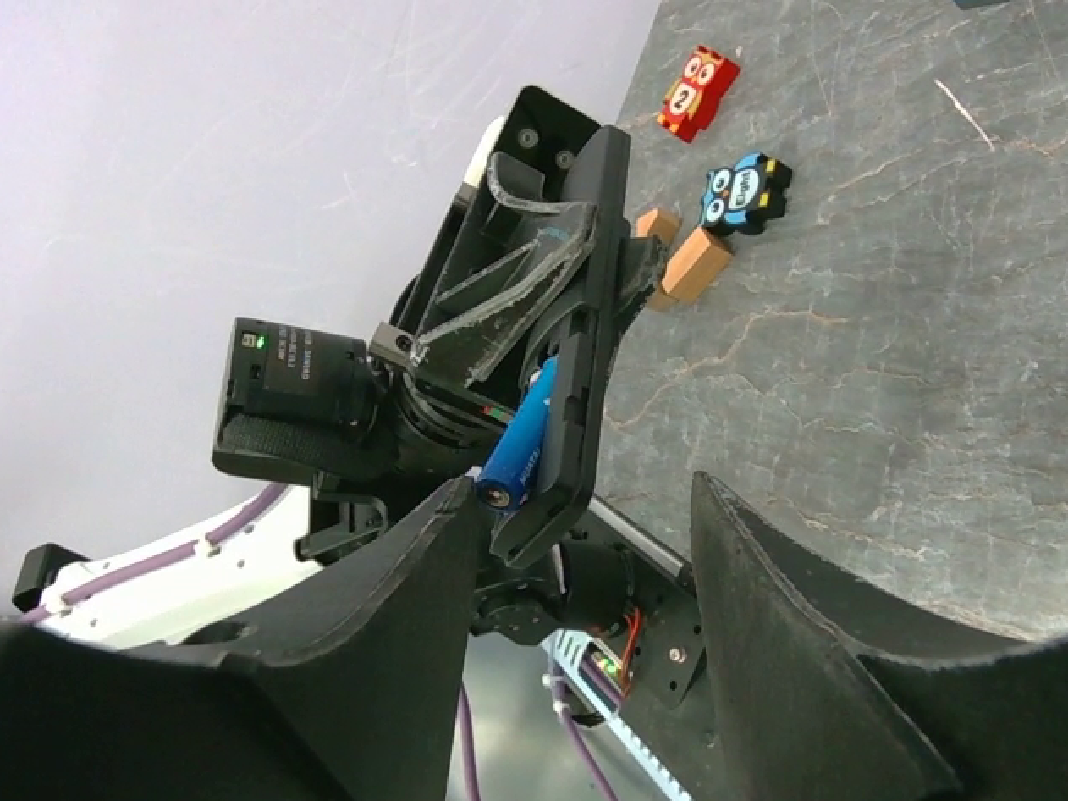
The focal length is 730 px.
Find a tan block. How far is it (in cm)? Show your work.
Position in the image: (701, 258)
Edge pixels: (668, 295), (717, 239)
Size in pixels = √((717 − 668)² + (295 − 239)²) = 74 px
Actual size ≈ 5.4 cm
Depth = focal length × actual size / size in pixels = 730 × 5.4 / 74 = 53.3 cm
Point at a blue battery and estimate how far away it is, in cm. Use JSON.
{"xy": [501, 483], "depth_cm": 15.6}
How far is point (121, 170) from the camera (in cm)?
56.8
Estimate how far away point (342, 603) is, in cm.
8.3
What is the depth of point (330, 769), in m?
0.063
